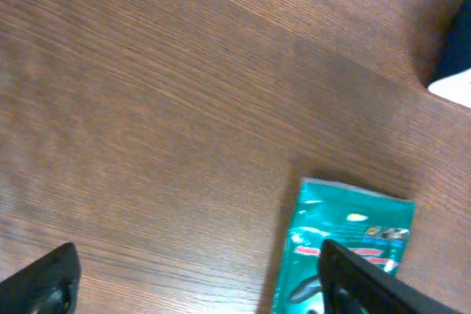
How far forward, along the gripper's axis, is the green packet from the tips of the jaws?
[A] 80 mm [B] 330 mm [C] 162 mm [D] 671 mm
[C] 162 mm
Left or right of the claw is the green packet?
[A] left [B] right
[B] right
